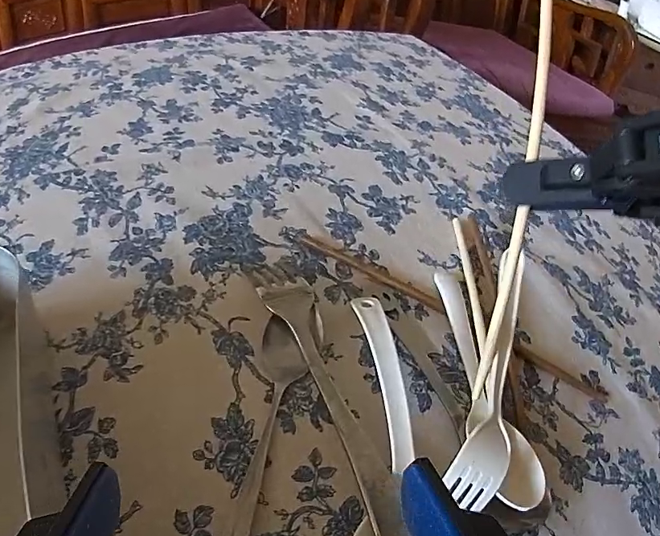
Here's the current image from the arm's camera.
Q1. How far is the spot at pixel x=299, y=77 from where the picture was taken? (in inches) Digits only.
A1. 20.7

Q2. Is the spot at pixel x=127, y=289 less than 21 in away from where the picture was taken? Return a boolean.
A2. True

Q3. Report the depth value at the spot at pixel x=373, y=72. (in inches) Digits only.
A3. 22.5

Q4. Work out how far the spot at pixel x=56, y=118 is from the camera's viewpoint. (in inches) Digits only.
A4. 16.2

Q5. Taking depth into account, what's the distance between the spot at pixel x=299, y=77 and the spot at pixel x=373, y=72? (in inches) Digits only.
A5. 4.0

